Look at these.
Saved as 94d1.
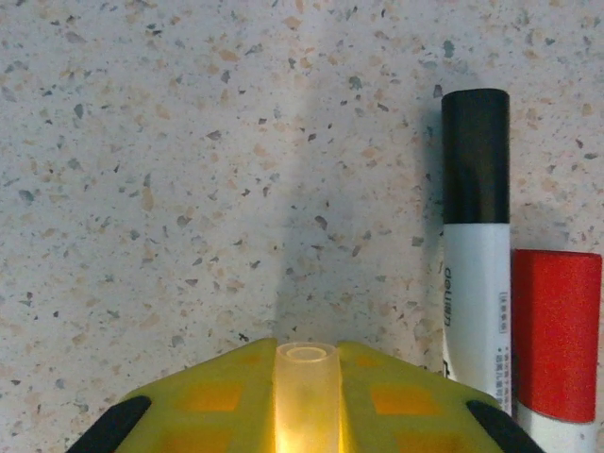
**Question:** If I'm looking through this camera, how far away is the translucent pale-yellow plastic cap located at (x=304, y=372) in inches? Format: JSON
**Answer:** {"answer_in": 3}

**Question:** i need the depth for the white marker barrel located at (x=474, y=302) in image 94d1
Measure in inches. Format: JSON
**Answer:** {"answer_in": 3}

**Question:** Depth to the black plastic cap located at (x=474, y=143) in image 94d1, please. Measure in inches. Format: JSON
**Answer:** {"answer_in": 3}

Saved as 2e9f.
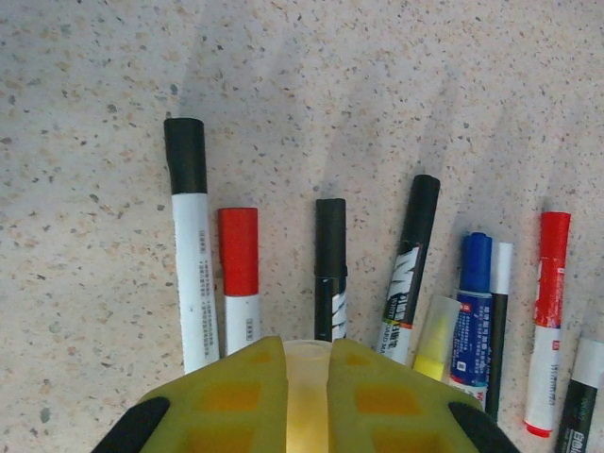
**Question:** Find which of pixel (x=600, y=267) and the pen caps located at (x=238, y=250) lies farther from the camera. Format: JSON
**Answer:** {"answer": "pixel (x=600, y=267)"}

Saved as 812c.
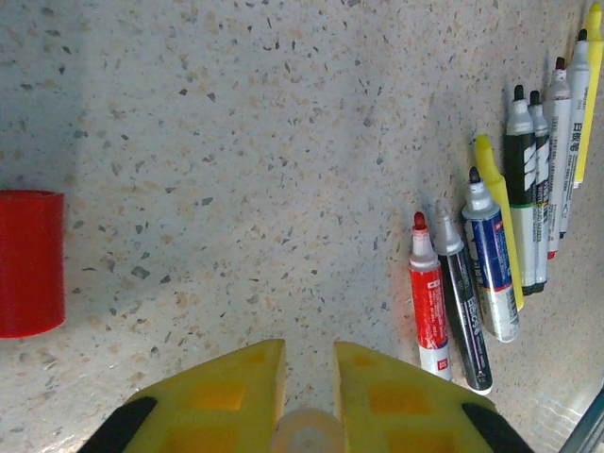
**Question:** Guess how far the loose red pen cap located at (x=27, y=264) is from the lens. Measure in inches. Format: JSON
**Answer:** {"answer_in": 3}

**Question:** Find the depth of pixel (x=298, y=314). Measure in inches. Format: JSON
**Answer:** {"answer_in": 6}

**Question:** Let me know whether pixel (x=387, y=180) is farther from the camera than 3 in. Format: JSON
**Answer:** {"answer": true}

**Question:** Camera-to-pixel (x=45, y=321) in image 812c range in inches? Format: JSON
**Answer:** {"answer_in": 3}

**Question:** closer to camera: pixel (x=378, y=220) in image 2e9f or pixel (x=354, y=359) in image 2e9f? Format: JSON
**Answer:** {"answer": "pixel (x=354, y=359) in image 2e9f"}

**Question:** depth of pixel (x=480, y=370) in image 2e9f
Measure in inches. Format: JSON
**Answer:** {"answer_in": 8}

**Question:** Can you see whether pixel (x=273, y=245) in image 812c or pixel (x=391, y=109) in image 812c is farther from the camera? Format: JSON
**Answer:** {"answer": "pixel (x=391, y=109) in image 812c"}

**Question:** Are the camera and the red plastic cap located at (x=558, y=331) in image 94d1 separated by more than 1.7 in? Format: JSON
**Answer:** {"answer": true}

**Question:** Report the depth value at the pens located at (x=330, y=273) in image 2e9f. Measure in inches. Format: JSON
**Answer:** {"answer_in": 7}

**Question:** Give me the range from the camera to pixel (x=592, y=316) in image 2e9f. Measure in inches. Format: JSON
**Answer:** {"answer_in": 11}

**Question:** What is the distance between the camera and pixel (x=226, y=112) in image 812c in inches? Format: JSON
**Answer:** {"answer_in": 4}

